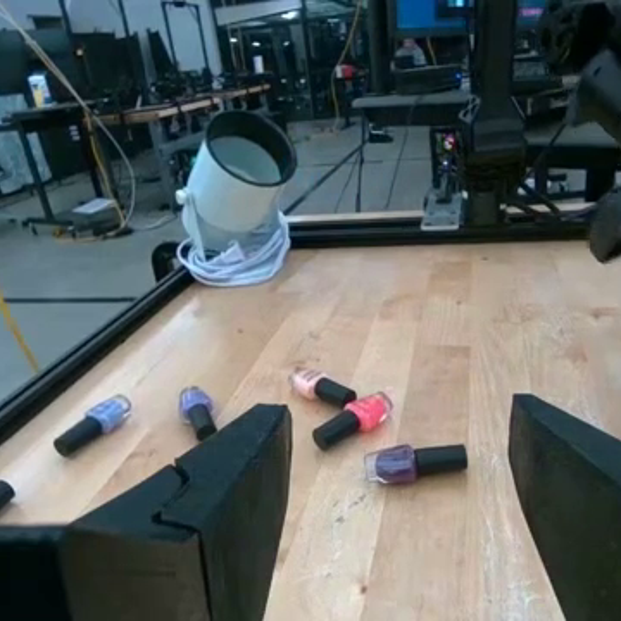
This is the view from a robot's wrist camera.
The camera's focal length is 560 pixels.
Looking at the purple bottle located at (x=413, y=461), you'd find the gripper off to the left in this shot.
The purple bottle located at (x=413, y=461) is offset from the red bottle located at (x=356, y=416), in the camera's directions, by 34 mm right, 19 mm down and 49 mm back.
